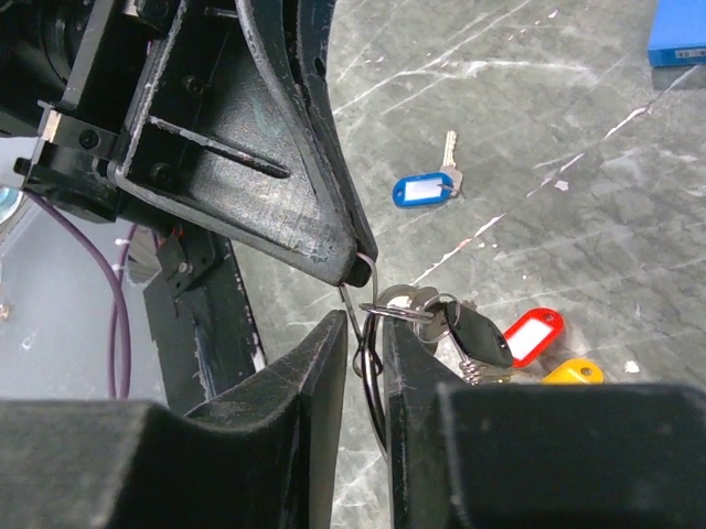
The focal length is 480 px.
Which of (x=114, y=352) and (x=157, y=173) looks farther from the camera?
(x=114, y=352)

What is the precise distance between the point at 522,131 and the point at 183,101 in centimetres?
22.7

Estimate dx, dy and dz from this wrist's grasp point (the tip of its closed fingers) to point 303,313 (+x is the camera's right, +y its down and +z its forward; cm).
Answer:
(-4.2, 2.1, 23.1)

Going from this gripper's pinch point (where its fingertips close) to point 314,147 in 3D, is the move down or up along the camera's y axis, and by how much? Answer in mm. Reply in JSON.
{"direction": "up", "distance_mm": 52}

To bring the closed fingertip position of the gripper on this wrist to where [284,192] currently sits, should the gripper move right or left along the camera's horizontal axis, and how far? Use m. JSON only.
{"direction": "left", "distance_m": 0.024}

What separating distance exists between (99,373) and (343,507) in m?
0.349

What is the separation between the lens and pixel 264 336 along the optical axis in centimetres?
39.9

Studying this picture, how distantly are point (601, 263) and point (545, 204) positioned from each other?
0.165 ft

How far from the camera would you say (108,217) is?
17.14 inches

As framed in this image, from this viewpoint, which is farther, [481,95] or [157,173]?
[481,95]

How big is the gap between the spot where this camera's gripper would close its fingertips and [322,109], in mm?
70

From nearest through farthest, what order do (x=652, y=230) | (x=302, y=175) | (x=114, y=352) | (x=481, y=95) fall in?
(x=302, y=175)
(x=652, y=230)
(x=481, y=95)
(x=114, y=352)

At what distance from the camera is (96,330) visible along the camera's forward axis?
1.848 ft

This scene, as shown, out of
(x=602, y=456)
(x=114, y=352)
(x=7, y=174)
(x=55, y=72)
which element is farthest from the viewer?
(x=114, y=352)

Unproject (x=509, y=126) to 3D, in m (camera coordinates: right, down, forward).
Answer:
(0.105, -0.093, 0.313)

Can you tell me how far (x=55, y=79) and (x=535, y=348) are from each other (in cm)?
25.7

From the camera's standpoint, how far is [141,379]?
0.479 metres

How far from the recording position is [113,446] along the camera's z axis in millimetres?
33

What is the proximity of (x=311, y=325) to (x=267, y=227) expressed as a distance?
9.24 inches

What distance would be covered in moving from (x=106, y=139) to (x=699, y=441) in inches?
6.59

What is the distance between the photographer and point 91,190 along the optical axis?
401 millimetres

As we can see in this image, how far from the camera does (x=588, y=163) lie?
0.901ft

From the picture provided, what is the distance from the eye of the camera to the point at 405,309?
0.150 metres

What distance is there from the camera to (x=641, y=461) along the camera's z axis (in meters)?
0.030

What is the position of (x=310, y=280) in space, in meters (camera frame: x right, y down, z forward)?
(-0.033, 0.013, 0.385)

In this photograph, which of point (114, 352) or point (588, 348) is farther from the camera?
point (114, 352)

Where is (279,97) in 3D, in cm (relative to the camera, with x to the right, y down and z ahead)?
(-2.1, -4.8, 13.9)
